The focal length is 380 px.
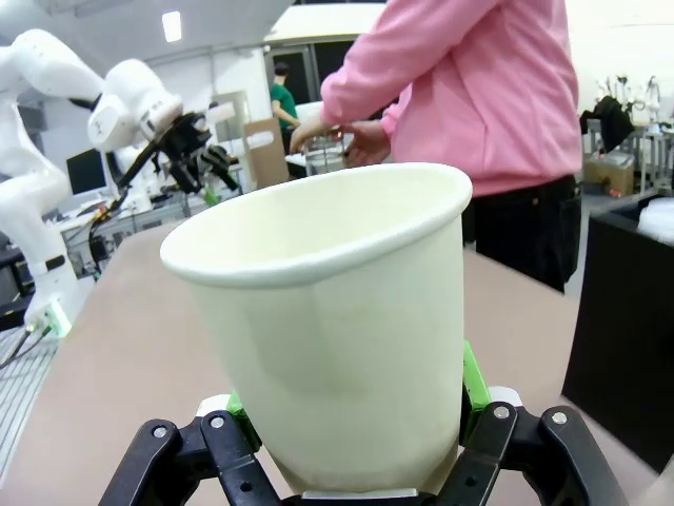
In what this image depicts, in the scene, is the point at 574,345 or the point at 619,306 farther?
the point at 574,345

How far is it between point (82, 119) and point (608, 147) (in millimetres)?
7259

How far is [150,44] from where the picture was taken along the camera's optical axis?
4228 millimetres

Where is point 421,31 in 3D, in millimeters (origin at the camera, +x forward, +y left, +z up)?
(470, -119, 328)

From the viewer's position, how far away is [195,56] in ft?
17.659

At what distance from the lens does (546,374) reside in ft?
0.908

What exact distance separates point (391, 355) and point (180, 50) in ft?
21.133

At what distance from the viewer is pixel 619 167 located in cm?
340.9

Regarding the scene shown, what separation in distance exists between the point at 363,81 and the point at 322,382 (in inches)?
21.78

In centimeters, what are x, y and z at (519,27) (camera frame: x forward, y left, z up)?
(45.0, -27.0, 34.7)

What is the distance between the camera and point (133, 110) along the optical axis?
1.963 feet

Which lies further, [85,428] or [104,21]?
[104,21]

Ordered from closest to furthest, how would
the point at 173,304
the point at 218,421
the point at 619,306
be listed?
1. the point at 218,421
2. the point at 619,306
3. the point at 173,304

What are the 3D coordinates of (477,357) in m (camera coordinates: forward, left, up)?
(0.318, -0.124, -0.085)

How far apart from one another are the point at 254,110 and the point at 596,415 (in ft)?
21.425

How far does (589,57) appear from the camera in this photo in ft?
15.918

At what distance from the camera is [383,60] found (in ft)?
1.688

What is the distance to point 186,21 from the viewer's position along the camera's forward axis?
3746 mm

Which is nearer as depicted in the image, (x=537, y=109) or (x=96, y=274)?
(x=537, y=109)

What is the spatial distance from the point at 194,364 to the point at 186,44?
5.959 metres

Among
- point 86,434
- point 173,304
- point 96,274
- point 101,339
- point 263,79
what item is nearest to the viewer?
point 86,434

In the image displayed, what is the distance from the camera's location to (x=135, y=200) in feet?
6.908

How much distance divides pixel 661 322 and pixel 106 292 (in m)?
0.748
